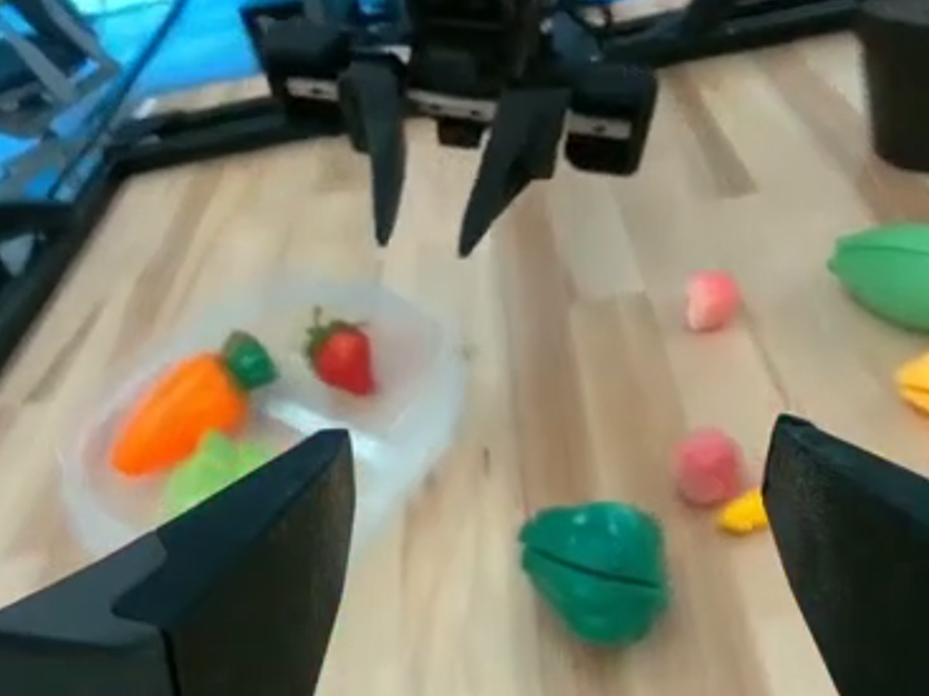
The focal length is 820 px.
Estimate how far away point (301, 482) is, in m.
0.09
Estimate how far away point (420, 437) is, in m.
0.35
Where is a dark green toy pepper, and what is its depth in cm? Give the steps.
Location: (589, 545)
Edges: (588, 506), (601, 644)
Apparent size = sqrt((601 - 588)^2 + (644 - 506)^2) = 139 px
True size ≈ 4.7 cm
Distance from the camera = focal length * true size / apparent size = 820 * 4.7 / 139 = 27.7 cm
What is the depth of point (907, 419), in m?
0.35
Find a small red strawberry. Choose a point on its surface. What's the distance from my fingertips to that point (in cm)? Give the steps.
Where the fingertips would meet: at (553, 462), depth ≈ 11.0 cm
Small red strawberry: at (337, 339), depth ≈ 41.5 cm
Forward = object depth - fingertip depth = 41.5 - 11.0 = 30.5 cm
Right of the fingertips ≈ -8.1 cm
Down from the fingertips ≈ -0.9 cm
Straight-line distance = sqrt(forward^2 + right^2 + down^2) = sqrt(30.5^2 + (-8.1)^2 + (-0.9)^2) = 31.6 cm
